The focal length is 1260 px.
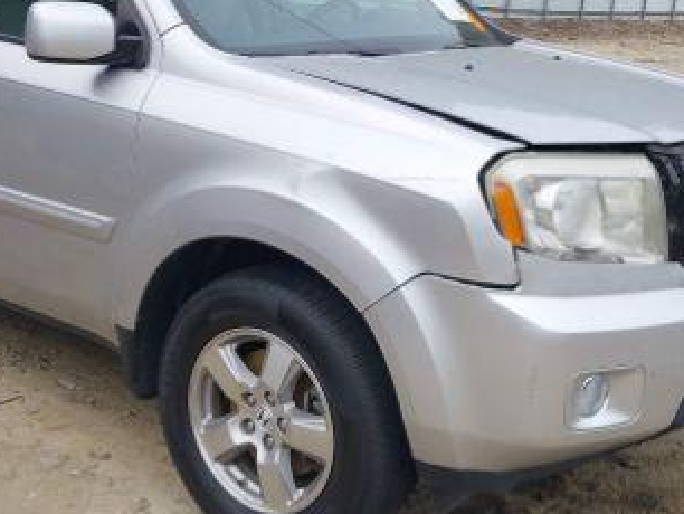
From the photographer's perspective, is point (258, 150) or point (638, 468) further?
point (638, 468)

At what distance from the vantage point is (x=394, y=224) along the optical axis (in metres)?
3.01

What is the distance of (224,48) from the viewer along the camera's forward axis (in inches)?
139

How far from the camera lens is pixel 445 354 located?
296cm

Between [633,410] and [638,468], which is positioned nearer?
[633,410]

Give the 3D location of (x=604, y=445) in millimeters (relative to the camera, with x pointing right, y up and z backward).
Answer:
(628, -450, -3090)

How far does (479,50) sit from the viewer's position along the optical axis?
13.8 ft

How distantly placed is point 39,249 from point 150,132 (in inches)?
24.4

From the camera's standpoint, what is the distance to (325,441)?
126 inches

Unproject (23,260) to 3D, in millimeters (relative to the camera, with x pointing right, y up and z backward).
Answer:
(-986, -10, -3878)

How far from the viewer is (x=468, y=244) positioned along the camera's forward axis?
2.92 metres

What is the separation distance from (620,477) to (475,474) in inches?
45.4

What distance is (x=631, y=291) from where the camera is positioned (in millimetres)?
3084

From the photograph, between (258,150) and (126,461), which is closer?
(258,150)

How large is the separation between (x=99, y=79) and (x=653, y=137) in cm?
155

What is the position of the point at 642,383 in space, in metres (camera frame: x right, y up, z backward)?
(0.71, -0.30, -3.05)

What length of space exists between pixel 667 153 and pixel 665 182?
80 millimetres

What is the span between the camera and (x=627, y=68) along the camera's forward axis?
4.28m

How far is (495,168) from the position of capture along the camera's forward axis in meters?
2.97

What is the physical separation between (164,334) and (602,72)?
1613 millimetres

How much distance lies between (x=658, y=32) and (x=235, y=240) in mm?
25196
